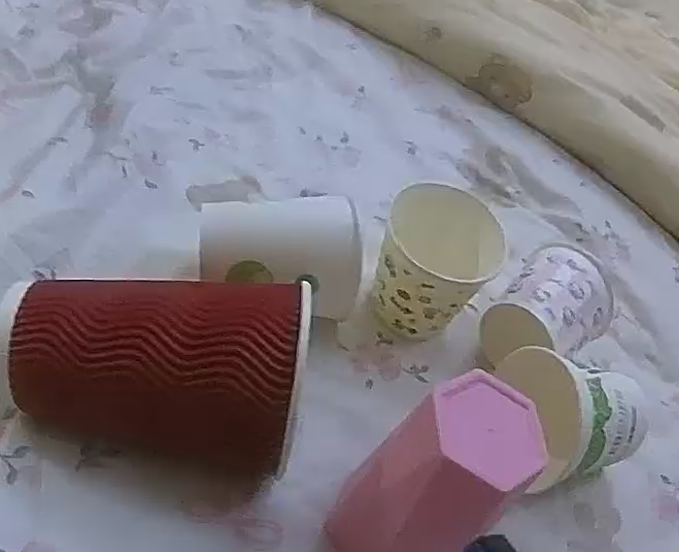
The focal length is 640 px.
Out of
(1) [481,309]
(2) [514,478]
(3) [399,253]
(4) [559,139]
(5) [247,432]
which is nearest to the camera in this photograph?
(2) [514,478]

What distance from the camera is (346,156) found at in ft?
1.62

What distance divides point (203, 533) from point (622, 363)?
0.32 m

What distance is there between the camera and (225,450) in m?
0.24

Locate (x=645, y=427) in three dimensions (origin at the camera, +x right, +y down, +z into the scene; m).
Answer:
(0.177, 0.077, 0.322)

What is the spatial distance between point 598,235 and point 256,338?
1.198 ft

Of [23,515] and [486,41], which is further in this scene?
[486,41]

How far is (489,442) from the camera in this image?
21.9cm

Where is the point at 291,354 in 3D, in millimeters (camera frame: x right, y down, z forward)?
(-18, 29, 233)

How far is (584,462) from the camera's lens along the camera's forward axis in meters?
0.29

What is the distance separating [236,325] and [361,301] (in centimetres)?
15.2

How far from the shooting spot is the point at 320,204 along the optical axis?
330mm

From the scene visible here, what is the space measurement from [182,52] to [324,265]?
30.7cm

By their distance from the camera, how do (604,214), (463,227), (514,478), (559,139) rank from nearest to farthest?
1. (514,478)
2. (463,227)
3. (604,214)
4. (559,139)

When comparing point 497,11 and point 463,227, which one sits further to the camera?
point 497,11

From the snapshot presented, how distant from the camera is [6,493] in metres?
0.22

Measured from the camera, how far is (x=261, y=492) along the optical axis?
0.891 feet

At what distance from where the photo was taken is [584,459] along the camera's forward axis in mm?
291

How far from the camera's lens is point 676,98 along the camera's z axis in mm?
661

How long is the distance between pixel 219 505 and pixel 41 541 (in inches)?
3.12

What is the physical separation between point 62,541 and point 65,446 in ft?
0.16

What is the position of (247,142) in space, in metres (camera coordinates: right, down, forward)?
(-0.065, -0.100, 0.464)

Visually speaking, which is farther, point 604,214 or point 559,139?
point 559,139
